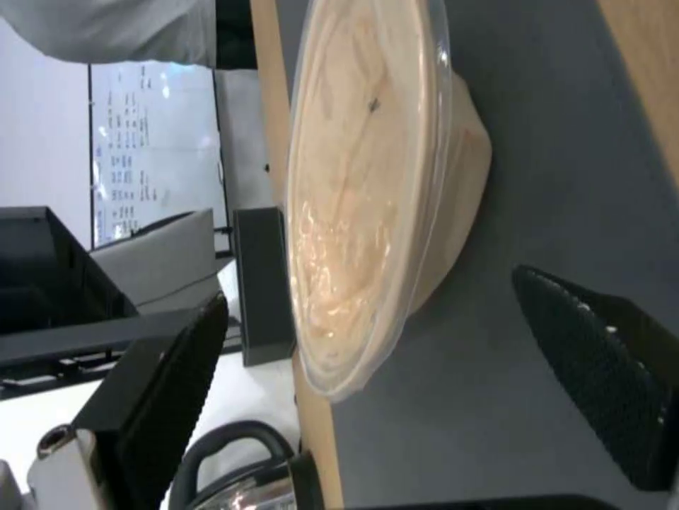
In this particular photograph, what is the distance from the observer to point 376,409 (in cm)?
30.1

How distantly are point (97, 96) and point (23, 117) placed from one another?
489 millimetres

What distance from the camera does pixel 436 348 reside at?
21.0 cm

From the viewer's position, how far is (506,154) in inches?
5.85

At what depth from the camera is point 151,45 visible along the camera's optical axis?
3.672 feet

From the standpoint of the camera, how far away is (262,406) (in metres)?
0.662

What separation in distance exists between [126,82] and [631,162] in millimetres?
3370

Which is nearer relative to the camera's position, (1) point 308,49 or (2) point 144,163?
(1) point 308,49

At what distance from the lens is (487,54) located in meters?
0.154

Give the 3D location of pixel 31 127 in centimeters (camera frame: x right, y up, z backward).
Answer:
(-226.5, 72.0, -249.3)

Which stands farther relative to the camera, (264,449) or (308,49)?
(264,449)

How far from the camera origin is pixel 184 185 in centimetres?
273.0

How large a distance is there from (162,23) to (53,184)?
207.6cm

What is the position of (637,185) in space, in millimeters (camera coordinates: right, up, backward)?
(91, 16, -103)

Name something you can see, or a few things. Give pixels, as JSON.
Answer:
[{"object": "bowl", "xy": [368, 198]}]

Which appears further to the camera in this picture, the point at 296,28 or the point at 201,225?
the point at 201,225

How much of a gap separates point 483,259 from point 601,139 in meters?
0.066

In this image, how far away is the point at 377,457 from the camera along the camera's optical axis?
309mm
